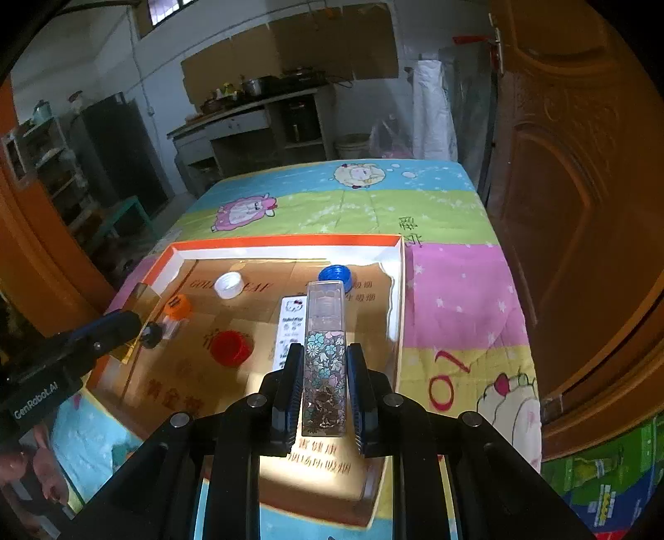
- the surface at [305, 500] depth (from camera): 12 centimeters.
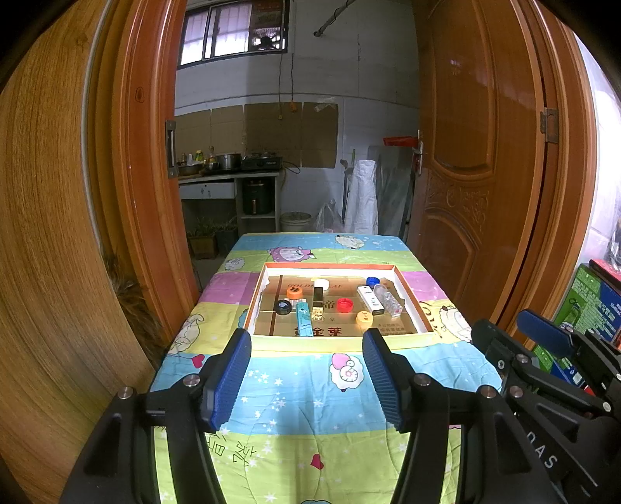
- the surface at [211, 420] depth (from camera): 6 centimeters.
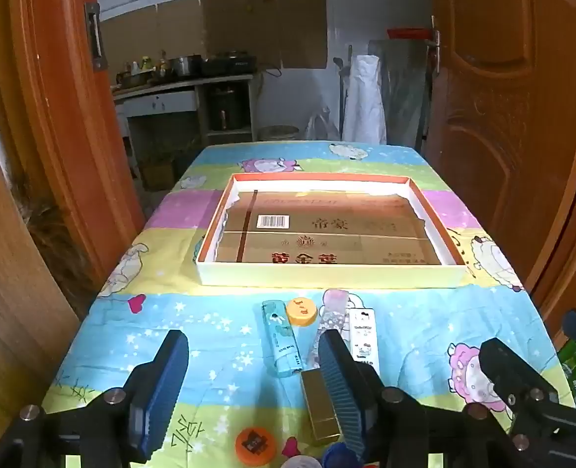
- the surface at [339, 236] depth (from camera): 39 centimeters.
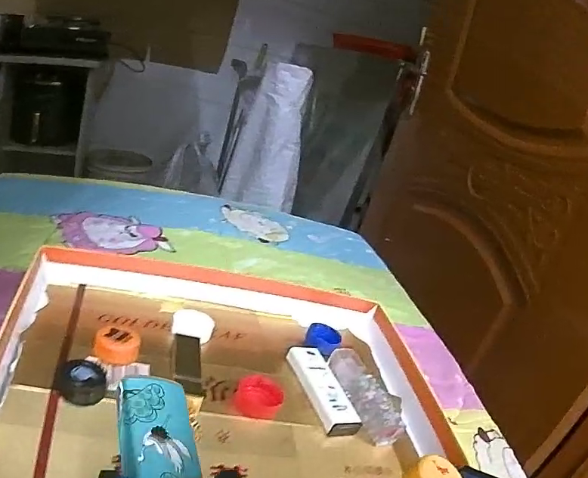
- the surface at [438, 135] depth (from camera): 104 centimeters.
